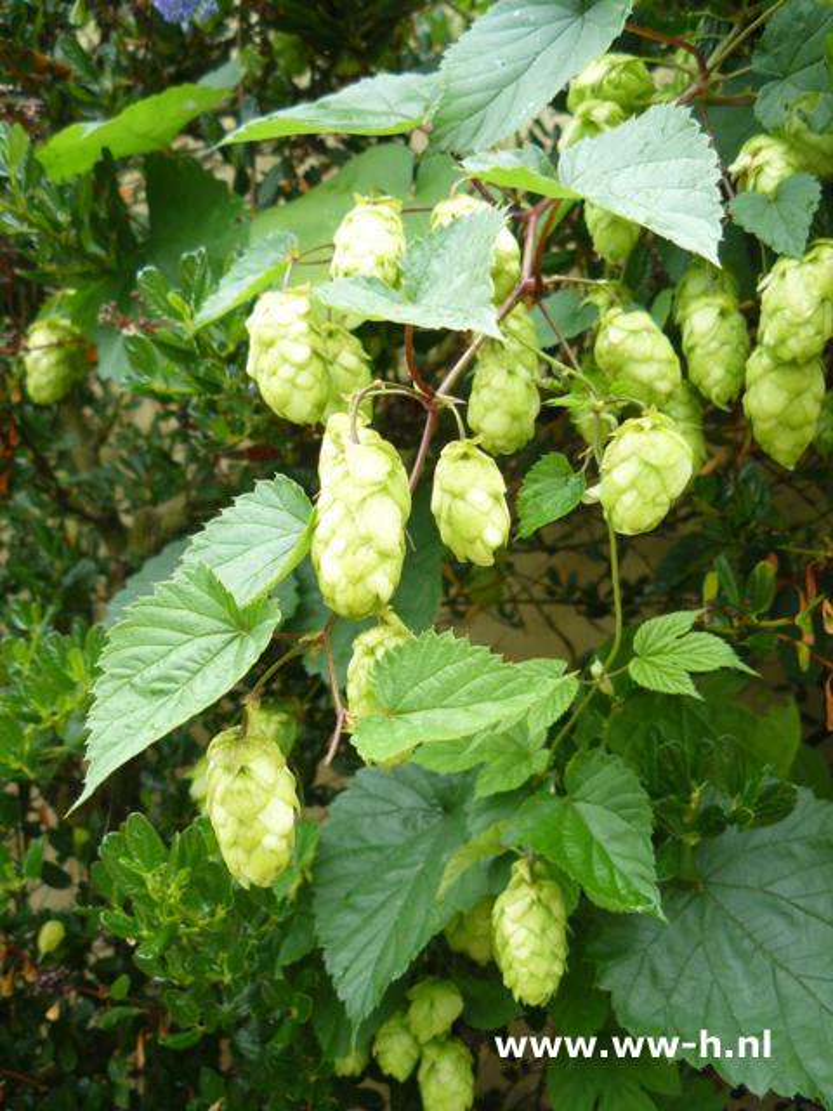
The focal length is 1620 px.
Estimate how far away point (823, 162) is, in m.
0.514
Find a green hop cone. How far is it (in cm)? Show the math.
Position in the image: (360, 519)
Endpoints: (360, 424), (360, 618)
Apparent size = 618 - 424 = 194 px
Real size ≈ 4.8 cm
Depth = focal length · real size / apparent size = 1620 · 4.8 / 194 = 40.1 cm
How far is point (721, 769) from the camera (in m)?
0.546
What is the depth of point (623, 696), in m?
0.558
